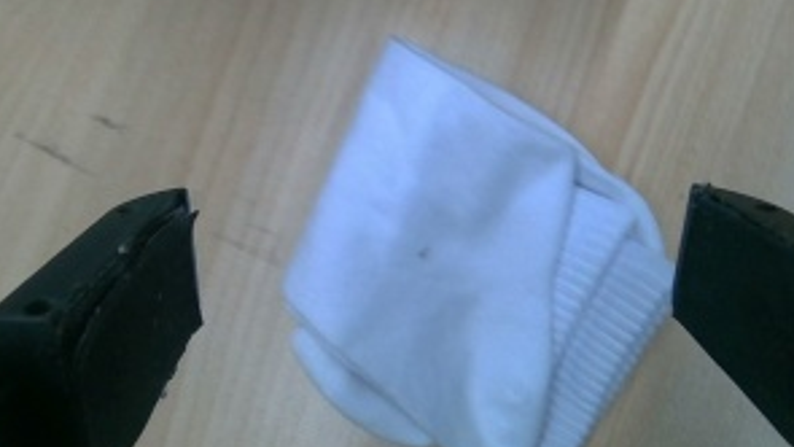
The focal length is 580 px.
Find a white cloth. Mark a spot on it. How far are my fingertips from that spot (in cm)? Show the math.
Where the fingertips would meet: pixel (427, 216), depth ≈ 11.2 cm
White cloth: pixel (480, 276), depth ≈ 17.1 cm
Ahead = object depth − fingertip depth = 17.1 − 11.2 = 5.9 cm
Right of the fingertips ≈ 2.1 cm
Down from the fingertips ≈ 2.1 cm
Distance = √(ahead² + right² + down²) = √(5.9² + 2.1² + 2.1²) = 6.6 cm
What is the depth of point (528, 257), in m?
0.168
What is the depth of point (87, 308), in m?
0.065
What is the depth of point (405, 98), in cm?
17.5
